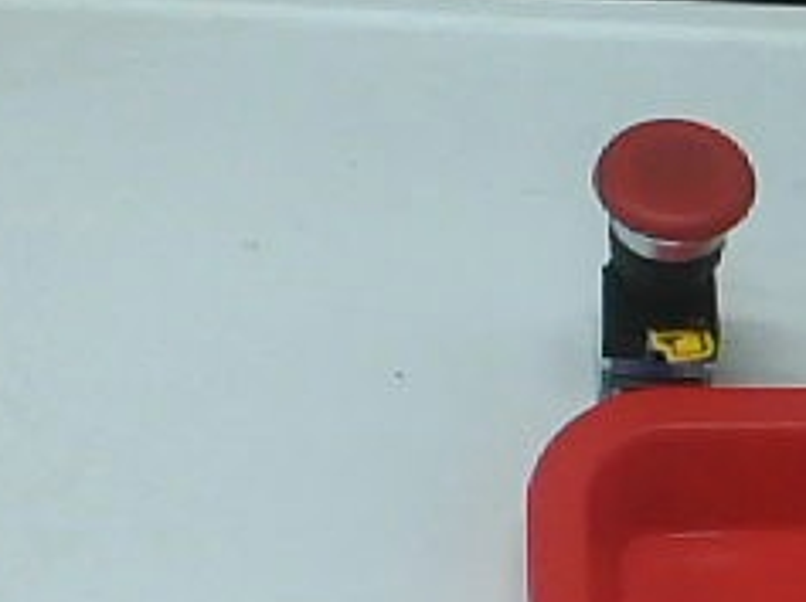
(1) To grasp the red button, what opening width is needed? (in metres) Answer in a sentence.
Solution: I'd estimate 0.037 m.
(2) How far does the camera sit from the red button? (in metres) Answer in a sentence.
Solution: I'd say 0.393 m.
